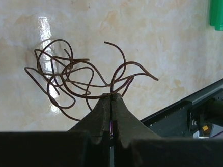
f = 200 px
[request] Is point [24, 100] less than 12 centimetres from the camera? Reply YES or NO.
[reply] NO
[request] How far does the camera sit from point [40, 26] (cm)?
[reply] 20.9 centimetres, roughly.
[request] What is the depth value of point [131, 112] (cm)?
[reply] Depth: 33.8 centimetres.
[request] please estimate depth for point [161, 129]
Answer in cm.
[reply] It's 40.2 centimetres away.
